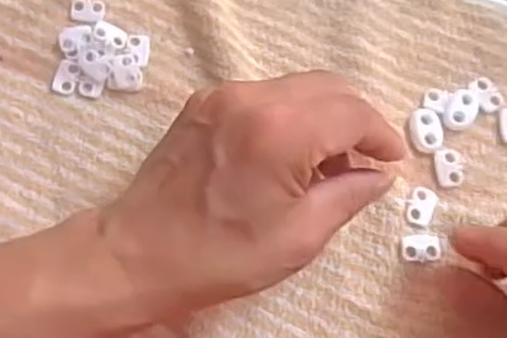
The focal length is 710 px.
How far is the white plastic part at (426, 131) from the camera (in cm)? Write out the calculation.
Edges: (425, 108), (426, 154)
Actual size ~ 2.3 cm
Apparent size = sqrt((426 - 425)**2 + (154 - 108)**2) = 46 px
Depth = focal length * actual size / apparent size = 710 * 2.3 / 46 = 35.5 cm
